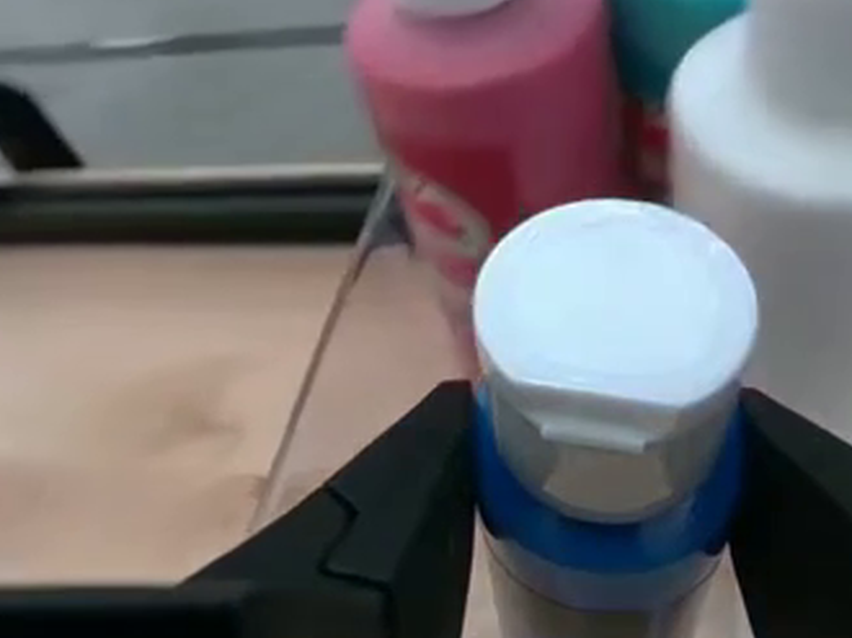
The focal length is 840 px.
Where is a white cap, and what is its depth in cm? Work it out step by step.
Position in the image: (613, 295)
Endpoints: (614, 200), (614, 520)
Size in pixels = 520 - 200 = 320 px
True size ≈ 3.3 cm
Depth = focal length * true size / size in pixels = 840 * 3.3 / 320 = 8.7 cm
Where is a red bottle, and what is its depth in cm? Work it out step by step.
Position in the image: (476, 27)
Endpoints: (372, 114), (604, 29)
Size in pixels = sqrt((604 - 372)^2 + (114 - 29)^2) = 247 px
True size ≈ 4.6 cm
Depth = focal length * true size / size in pixels = 840 * 4.6 / 247 = 15.6 cm
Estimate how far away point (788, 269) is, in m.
0.118
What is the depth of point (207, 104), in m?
1.902
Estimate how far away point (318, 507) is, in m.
0.071
